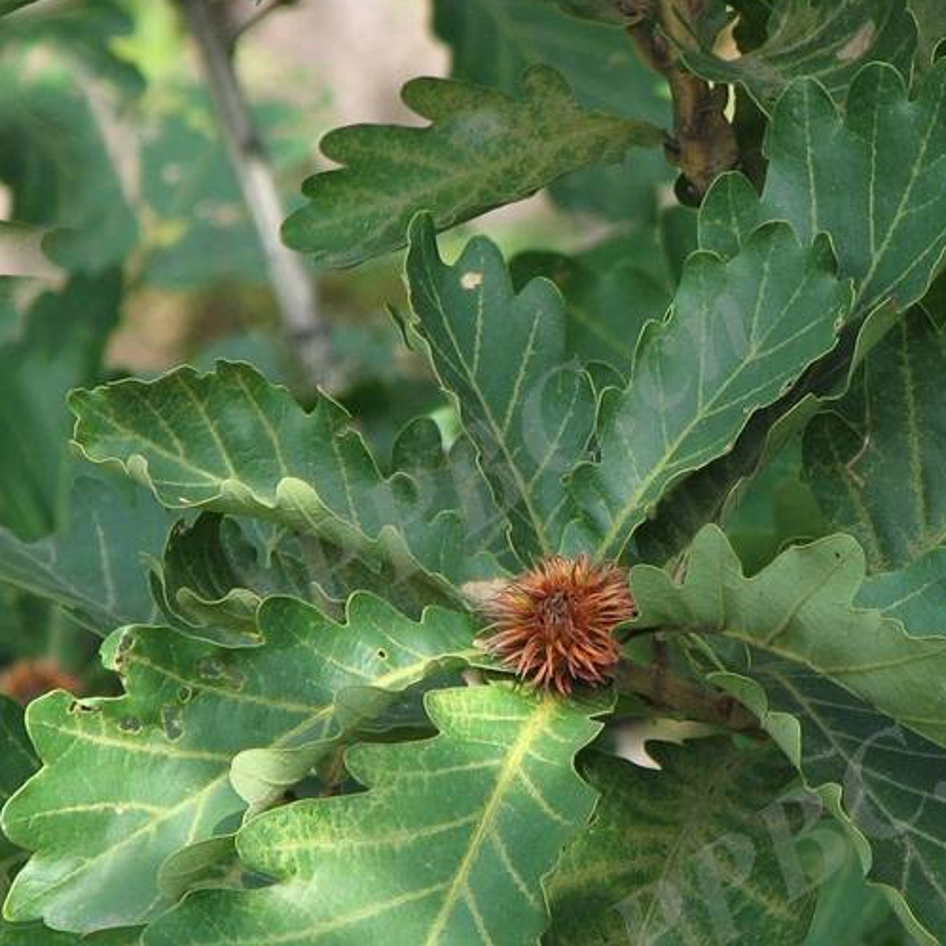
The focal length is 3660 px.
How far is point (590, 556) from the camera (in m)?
0.906
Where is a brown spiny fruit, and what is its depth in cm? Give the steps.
Location: (560, 622)
Edge pixels: (495, 654), (628, 584)
Span in pixels = √((628 − 495)² + (654 − 584)²) = 150 px
Actual span ≈ 3.6 cm
Depth = focal length × actual span ÷ span in pixels = 3660 × 3.6 ÷ 150 = 87.8 cm
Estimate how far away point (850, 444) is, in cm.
93.7
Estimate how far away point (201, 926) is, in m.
0.842
